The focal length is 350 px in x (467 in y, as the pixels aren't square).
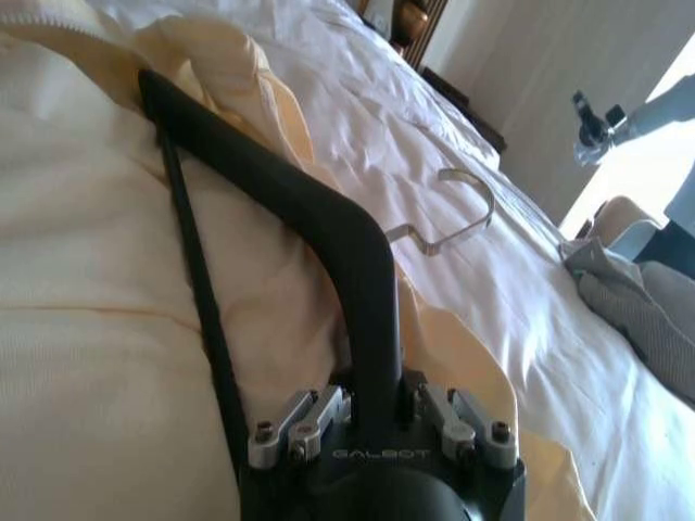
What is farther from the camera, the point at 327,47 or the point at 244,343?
the point at 327,47

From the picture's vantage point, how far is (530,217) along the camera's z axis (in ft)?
3.31

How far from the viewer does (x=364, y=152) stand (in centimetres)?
49.9

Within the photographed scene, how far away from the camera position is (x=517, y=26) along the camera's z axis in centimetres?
289.9

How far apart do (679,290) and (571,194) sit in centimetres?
216.6

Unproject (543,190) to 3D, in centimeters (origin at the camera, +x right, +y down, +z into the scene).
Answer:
(152.8, -46.4, 279.8)

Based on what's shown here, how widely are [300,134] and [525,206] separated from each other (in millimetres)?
960

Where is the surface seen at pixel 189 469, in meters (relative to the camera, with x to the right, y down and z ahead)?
(-0.057, 0.053, 0.123)

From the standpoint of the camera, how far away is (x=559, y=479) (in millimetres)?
211

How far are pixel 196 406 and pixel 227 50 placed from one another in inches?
9.05

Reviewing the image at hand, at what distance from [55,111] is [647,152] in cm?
391.6

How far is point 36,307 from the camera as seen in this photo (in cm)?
12.3

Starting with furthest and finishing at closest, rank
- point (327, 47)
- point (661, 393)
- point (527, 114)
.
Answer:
point (527, 114)
point (327, 47)
point (661, 393)

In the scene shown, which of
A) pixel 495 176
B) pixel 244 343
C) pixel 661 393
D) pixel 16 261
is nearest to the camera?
pixel 16 261

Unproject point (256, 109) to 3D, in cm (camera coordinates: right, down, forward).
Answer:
(-7.6, -9.5, 27.9)

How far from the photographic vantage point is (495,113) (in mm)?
2999

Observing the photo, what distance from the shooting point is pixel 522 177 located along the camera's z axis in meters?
2.89

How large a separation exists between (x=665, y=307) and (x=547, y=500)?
789 millimetres

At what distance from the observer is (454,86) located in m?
2.92

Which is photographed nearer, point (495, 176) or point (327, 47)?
point (327, 47)

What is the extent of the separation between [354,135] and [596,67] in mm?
2925

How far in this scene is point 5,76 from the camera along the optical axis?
0.18 metres

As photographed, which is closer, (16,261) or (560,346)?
(16,261)
